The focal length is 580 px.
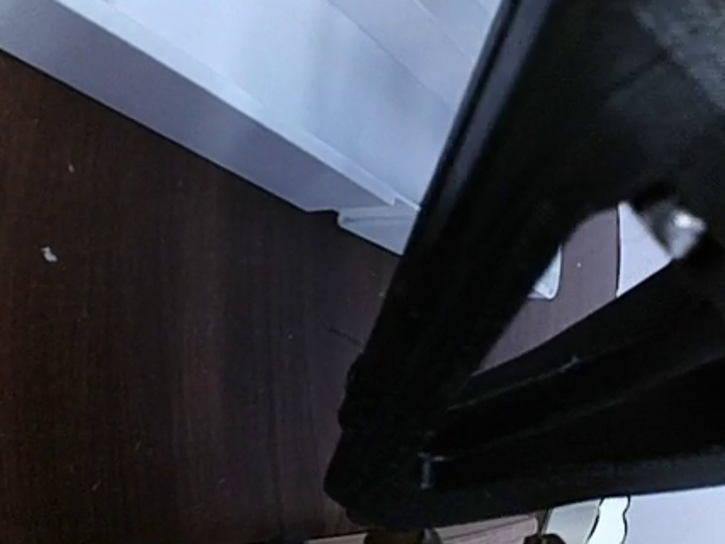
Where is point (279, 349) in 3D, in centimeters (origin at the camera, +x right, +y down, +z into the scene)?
(-3.0, 2.7, 20.2)

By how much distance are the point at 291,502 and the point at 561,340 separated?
15.3cm

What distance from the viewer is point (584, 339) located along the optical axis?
8.3 cm

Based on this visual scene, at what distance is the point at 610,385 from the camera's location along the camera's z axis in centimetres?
7.7

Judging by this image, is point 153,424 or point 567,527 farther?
point 567,527

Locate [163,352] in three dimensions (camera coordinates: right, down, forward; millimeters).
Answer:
(-60, 24, 165)

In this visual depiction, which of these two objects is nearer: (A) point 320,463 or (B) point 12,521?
(B) point 12,521

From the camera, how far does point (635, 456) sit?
6.1 cm

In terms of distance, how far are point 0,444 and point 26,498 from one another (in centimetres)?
1.7

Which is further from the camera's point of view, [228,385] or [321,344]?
[321,344]

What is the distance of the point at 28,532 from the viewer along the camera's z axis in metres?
0.128

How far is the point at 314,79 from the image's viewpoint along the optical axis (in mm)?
207

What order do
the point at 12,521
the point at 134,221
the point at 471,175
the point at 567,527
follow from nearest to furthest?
1. the point at 471,175
2. the point at 12,521
3. the point at 134,221
4. the point at 567,527

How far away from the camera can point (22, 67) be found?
12.7cm

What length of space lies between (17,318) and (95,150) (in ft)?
0.164

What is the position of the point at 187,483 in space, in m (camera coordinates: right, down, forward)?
(-0.057, 0.067, 0.171)

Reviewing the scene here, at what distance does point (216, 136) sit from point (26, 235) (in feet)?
0.193

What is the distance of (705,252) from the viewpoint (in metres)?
0.039

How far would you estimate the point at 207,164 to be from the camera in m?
0.176

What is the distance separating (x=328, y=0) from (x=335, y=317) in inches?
4.92

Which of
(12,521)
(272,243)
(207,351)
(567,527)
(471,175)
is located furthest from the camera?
(567,527)

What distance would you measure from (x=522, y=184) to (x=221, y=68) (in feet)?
0.513

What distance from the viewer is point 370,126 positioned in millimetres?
233
